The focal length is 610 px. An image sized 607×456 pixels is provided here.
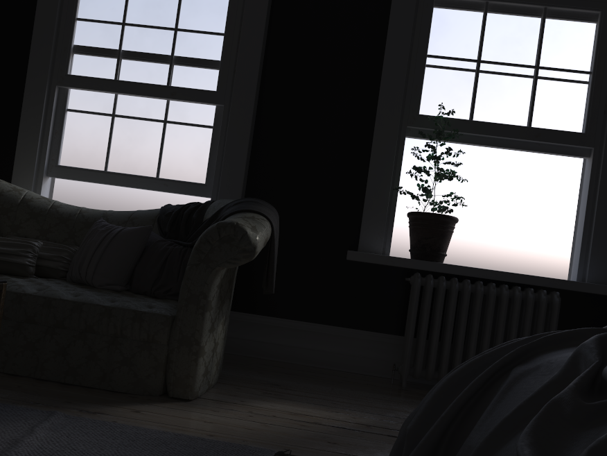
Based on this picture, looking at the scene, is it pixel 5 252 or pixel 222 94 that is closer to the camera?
pixel 5 252

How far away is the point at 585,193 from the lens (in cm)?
459

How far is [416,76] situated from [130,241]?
2.44 meters

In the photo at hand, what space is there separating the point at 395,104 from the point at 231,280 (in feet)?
6.52

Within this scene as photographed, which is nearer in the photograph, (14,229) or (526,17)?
(14,229)

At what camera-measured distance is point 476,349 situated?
14.6 ft

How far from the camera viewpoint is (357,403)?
3.60 meters

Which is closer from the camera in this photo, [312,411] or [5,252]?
[312,411]

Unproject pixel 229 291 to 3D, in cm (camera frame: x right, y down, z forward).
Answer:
(-43, 37, 355)

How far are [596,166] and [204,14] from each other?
3180 mm

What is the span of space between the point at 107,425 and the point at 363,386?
2091 mm

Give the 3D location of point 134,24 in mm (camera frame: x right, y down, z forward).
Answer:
(-1338, -1600, 4899)

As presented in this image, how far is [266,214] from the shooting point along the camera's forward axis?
348 cm

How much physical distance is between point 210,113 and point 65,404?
2743 mm

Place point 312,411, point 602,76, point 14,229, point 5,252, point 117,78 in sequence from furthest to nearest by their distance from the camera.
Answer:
point 117,78
point 602,76
point 14,229
point 5,252
point 312,411

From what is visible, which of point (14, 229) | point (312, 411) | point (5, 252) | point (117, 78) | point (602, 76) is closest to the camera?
point (312, 411)

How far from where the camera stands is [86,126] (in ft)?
16.2

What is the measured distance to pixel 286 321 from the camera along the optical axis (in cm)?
474

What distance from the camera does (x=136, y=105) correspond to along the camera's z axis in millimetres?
4918

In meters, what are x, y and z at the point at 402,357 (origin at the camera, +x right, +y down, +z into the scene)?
(0.72, 0.94, 4.47)

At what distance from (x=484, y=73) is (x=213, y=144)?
2.12m

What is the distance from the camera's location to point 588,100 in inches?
181

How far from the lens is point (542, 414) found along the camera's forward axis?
136cm
